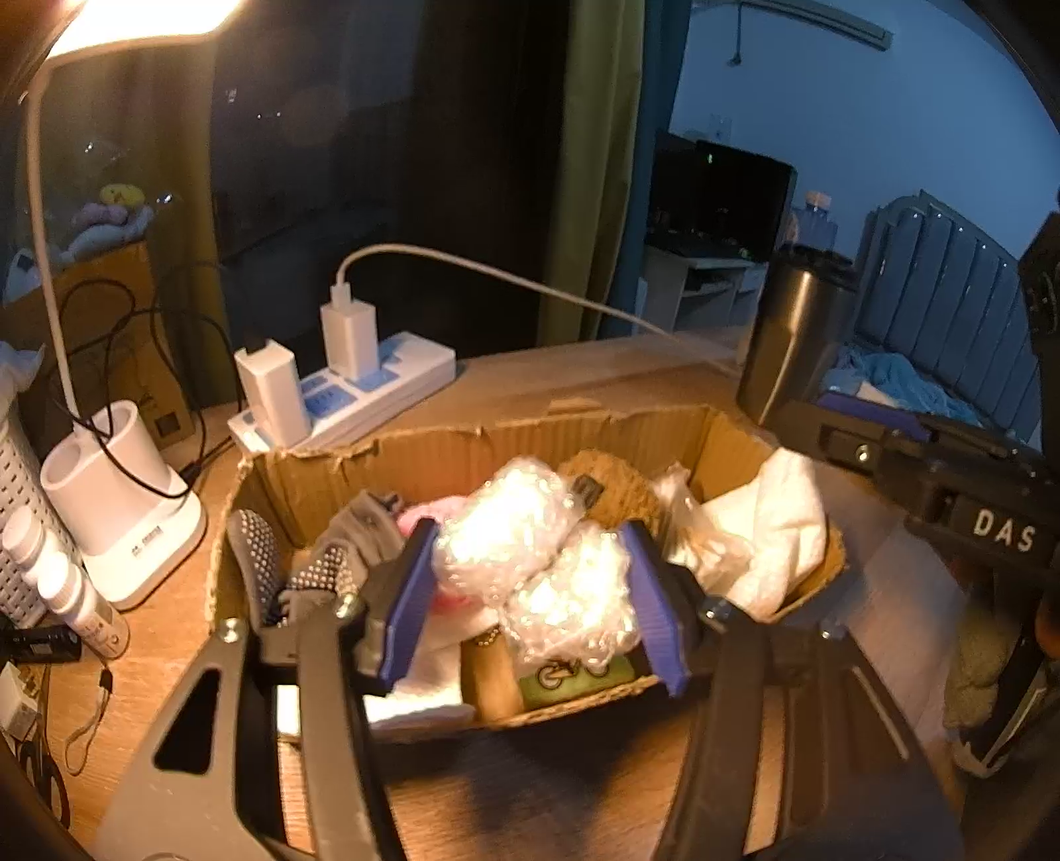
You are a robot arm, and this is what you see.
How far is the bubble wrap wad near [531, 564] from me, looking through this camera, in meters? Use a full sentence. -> The z-distance from the camera to the bubble wrap wad near [531, 564] is 0.113 m.
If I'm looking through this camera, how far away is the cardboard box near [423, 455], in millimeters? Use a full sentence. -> The distance between the lens and the cardboard box near [423, 455] is 187 mm.
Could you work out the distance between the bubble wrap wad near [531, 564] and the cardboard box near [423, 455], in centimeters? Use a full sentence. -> The distance separating the bubble wrap wad near [531, 564] and the cardboard box near [423, 455] is roughly 9.4 cm.
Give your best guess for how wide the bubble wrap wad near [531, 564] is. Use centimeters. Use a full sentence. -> The breadth of the bubble wrap wad near [531, 564] is about 3.0 cm.
